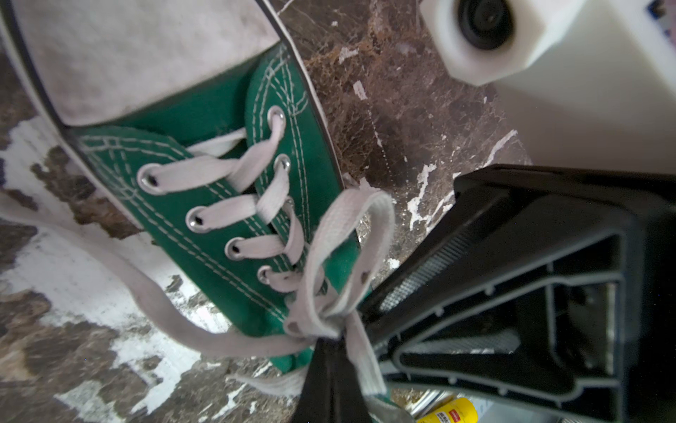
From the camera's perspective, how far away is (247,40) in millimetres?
79

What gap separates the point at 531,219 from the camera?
72 mm

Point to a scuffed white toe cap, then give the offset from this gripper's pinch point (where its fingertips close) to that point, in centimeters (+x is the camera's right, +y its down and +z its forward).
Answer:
[146,55], offset (-5.0, -9.2, -2.8)

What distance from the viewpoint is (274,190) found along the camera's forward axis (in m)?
0.090

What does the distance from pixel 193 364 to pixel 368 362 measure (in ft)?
0.374

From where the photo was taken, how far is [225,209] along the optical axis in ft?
0.276

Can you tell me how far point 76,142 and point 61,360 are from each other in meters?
0.103

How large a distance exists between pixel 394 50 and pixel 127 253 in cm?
17.8

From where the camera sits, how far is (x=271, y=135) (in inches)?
3.40

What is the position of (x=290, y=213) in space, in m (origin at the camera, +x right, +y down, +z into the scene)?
(-0.016, 0.001, 0.099)

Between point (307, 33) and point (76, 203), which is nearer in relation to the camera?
point (76, 203)

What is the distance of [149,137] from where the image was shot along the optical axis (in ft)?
0.230

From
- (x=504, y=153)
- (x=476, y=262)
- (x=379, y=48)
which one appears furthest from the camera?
(x=504, y=153)

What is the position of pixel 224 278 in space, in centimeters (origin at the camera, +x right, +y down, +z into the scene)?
(-4.1, 2.5, 9.3)

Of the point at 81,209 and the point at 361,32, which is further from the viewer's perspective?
the point at 361,32

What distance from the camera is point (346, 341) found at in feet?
0.270

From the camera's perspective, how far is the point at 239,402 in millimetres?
155

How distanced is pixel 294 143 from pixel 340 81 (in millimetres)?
59
